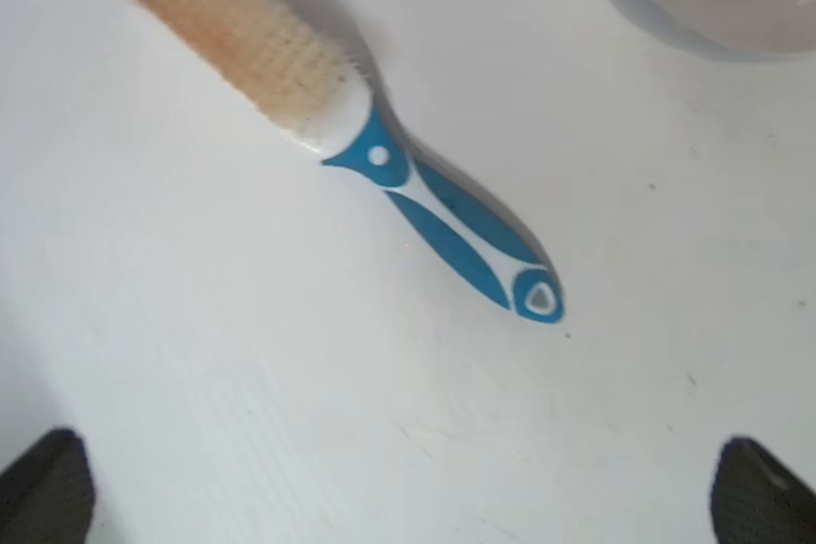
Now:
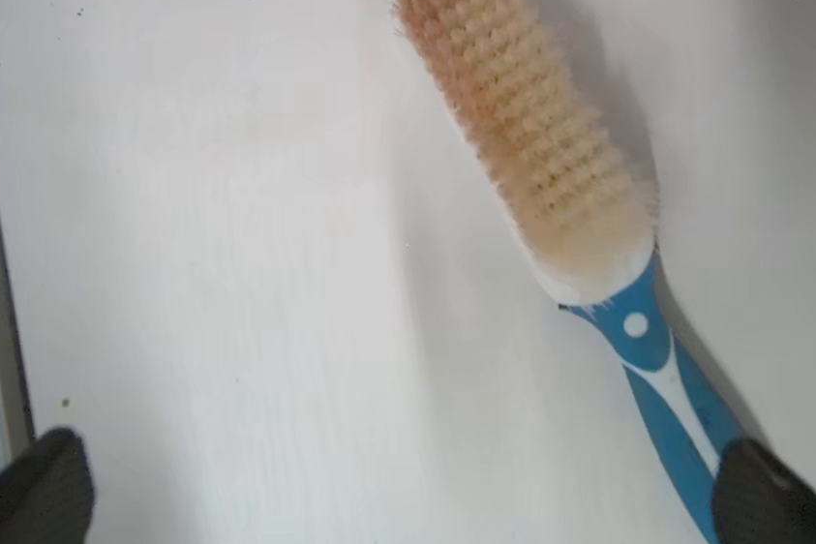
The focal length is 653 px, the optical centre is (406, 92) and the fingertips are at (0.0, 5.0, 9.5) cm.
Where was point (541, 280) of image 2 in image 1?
[302, 149]
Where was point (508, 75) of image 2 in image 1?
[215, 2]
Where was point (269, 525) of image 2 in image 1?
[158, 436]
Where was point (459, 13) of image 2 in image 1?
out of view
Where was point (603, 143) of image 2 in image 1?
[298, 26]
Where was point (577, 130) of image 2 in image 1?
[275, 23]
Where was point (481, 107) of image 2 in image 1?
[203, 33]
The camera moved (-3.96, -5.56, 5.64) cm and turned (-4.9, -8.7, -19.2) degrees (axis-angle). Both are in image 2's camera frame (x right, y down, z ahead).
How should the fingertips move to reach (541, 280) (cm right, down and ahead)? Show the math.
Match in image 1: (302, 149)
Lens distortion: small
With the camera's turn undone = (302, 149) rotated by (4.9, 8.7, 19.2) degrees = (397, 73)
Disparity in y = 73 − 280 = -207 px
Pixels from centre = 73 − 92 = -19 px
Depth = (focal length × move down − pixels from centre × move ahead) ÷ disparity = (653 × (-5.56) − (-19) × 5.64) ÷ (-207) = (-3630.68 − (-107.16)) ÷ (-207) = -3523.52 ÷ (-207) = 17.0 cm
Right of the camera ≈ 3.5 cm
Down from the camera ≈ 4.6 cm
Offset = (right, down, depth) − fingertips = (3.5, 4.6, 17.0) − (0.0, 5.0, 9.5) = (3.5, -0.4, 7.5) cm
Between the fingers? no
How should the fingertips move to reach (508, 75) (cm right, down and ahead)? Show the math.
Match in image 1: (215, 2)
Lens distortion: small
With the camera's turn undone = (215, 2) rotated by (4.9, 8.7, 19.2) degrees = (363, -93)
Disparity in y = -93 − 75 = -168 px
Pixels from centre = -93 − 92 = -185 px
Depth = (focal length × move down − pixels from centre × move ahead) ÷ disparity = (653 × (-5.56) − (-185) × 5.64) ÷ (-168) = (-3630.68 − (-1043.4)) ÷ (-168) = -2587.28 ÷ (-168) = 15.4 cm
Right of the camera = (x − centre x) × depth ÷ focal length = (508 − 406) × 15.4 ÷ 653 = 2.4 cm
Down from the camera = (y − centre y) × depth ÷ focal length = (75 − 92) × 15.4 ÷ 653 = -0.4 cm
Offset = (right, down, depth) − fingertips = (2.4, -0.4, 15.4) − (0.0, 5.0, 9.5) = (2.4, -5.4, 5.9) cm
Between the fingers? no
